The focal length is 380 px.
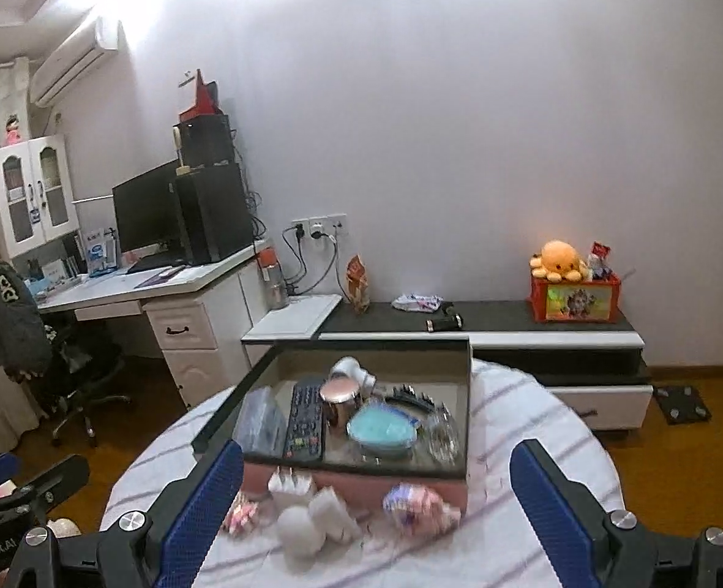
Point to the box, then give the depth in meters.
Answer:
[370, 482], 0.291 meters

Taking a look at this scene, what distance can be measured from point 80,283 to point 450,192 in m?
2.11

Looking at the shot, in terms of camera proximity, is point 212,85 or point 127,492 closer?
point 127,492

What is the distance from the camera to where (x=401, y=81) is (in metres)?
1.28

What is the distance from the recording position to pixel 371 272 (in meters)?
1.58

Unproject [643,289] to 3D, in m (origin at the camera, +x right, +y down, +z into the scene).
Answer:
(1.184, -0.061, 1.278)

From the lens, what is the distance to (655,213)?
1.17 metres

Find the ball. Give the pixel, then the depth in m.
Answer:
[299,527], 0.260 m

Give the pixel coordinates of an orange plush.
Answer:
(559, 258)

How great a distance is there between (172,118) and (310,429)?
1.78 metres

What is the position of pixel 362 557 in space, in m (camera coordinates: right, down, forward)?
(-0.001, 0.216, 0.258)

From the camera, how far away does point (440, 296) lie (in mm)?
1542

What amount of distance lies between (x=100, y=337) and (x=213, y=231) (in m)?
1.03

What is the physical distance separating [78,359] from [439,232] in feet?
6.02

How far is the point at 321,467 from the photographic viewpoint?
11.88 inches

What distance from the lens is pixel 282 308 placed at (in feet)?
5.29

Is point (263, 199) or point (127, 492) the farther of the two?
point (263, 199)

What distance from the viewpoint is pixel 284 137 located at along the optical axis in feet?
4.81

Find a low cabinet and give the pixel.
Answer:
[532, 328]

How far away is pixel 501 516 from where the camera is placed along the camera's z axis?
27.1 centimetres
